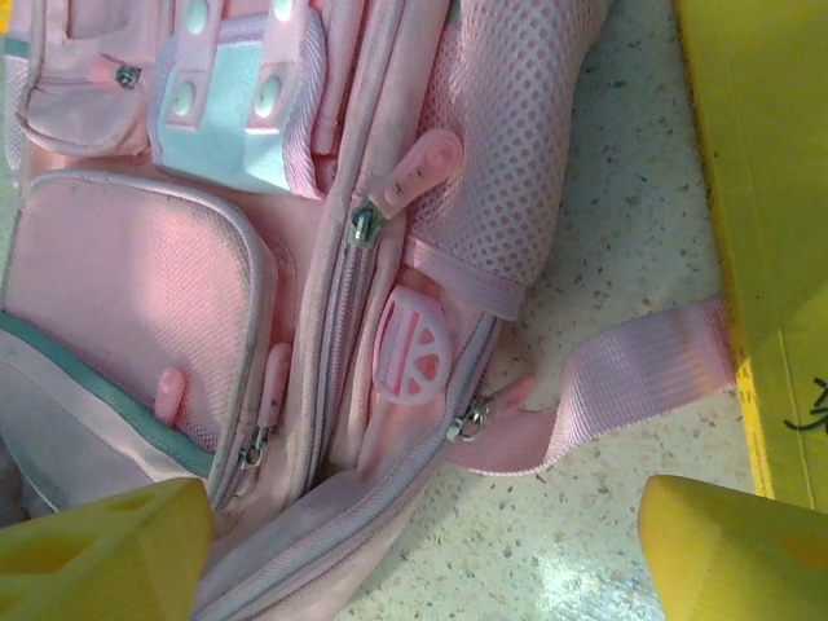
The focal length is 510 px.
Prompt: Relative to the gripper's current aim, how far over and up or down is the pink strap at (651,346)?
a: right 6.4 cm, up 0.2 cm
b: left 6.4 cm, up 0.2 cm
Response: a

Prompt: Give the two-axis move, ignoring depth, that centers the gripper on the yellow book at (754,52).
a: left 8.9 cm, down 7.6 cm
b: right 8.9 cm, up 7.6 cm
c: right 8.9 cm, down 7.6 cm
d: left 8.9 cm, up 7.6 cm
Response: b

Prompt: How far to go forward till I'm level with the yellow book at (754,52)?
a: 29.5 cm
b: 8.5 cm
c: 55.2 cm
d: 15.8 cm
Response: b

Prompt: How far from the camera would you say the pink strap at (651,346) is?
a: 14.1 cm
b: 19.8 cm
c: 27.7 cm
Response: a

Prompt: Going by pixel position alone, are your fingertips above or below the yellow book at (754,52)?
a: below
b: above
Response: a

